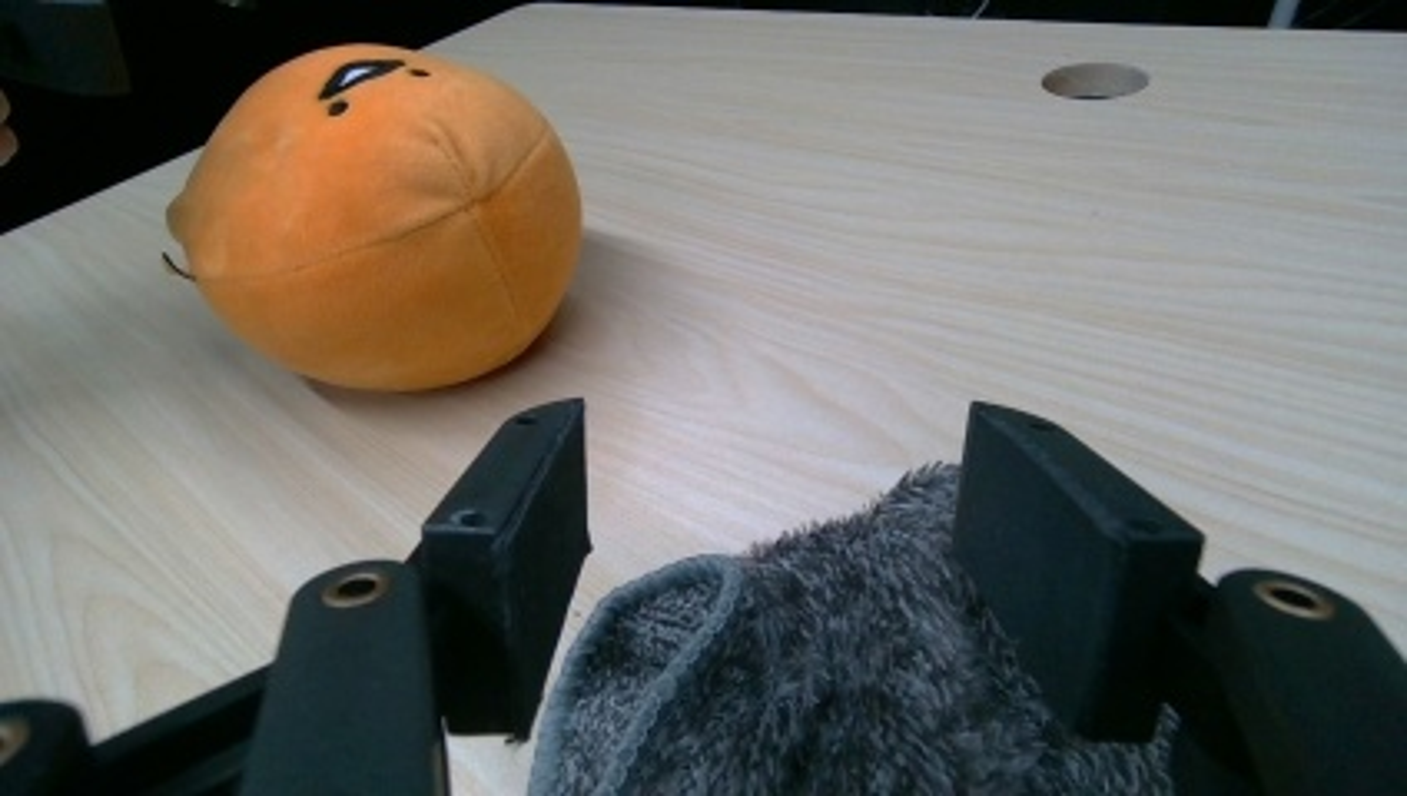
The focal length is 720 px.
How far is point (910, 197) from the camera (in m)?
0.312
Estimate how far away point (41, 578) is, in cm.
22.9
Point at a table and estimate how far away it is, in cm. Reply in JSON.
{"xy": [927, 250], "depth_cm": 28.0}
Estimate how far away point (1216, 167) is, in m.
0.288
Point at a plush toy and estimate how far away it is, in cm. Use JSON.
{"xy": [383, 213], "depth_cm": 20.5}
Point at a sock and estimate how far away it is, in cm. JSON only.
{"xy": [831, 681], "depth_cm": 13.1}
